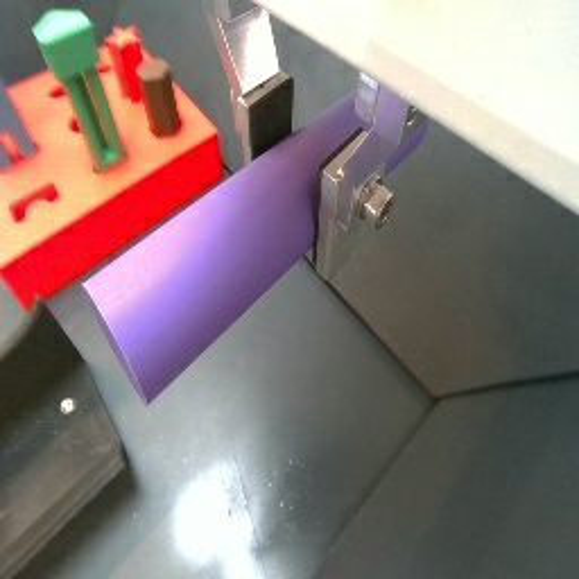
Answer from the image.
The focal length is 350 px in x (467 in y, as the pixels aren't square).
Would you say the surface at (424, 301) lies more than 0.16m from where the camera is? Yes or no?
Yes.
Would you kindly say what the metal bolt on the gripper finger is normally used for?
It is normally used to fasten parts together securely.
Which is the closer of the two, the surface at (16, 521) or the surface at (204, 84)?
The surface at (16, 521).
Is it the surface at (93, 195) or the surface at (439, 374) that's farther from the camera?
The surface at (93, 195).
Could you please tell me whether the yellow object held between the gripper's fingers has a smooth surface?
It's smooth, but purple, not yellow.
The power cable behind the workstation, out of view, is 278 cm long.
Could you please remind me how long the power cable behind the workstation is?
278 cm
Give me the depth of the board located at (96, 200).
0.334m.
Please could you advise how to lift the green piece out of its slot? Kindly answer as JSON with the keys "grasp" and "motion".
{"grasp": "grip the upright shaft firmly from both sides", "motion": "pull straight out along the shaft without tilting"}
